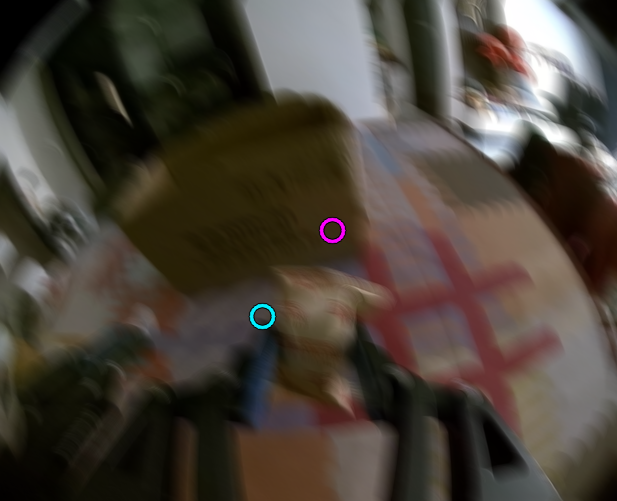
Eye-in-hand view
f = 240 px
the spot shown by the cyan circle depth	24.6 centimetres
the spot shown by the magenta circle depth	21.9 centimetres
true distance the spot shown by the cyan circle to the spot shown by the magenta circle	11.5 centimetres
